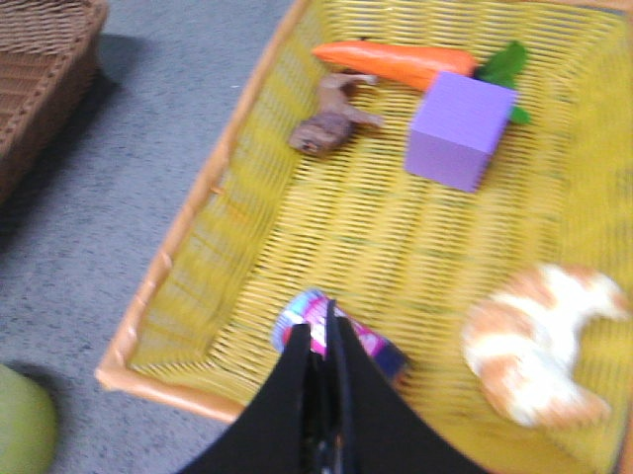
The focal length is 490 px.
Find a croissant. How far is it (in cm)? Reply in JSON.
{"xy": [534, 341], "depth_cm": 27.4}
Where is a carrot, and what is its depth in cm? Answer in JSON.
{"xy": [396, 61], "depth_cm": 41.8}
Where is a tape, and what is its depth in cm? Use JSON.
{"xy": [20, 428], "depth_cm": 29.4}
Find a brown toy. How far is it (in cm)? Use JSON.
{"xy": [328, 120], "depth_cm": 40.4}
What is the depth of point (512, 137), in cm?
41.7
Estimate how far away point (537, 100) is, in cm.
43.2
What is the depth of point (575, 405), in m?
0.25
